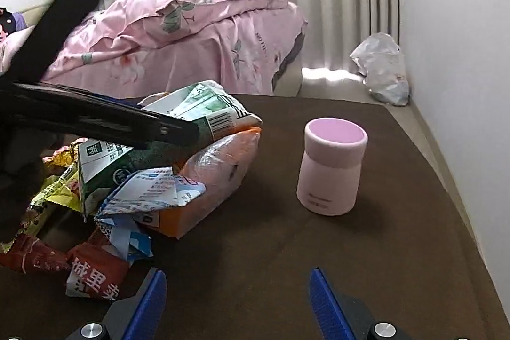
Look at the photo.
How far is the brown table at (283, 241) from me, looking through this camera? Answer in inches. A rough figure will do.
8 in or so.
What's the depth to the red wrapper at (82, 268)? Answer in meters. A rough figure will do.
Its depth is about 0.16 m.
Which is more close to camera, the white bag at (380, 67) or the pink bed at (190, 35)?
Going with the pink bed.
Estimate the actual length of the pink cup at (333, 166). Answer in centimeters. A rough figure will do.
Maybe 8 cm.
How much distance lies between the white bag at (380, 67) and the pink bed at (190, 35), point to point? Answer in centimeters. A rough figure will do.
roughly 141 cm
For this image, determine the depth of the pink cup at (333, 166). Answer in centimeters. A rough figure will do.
Maybe 20 cm.
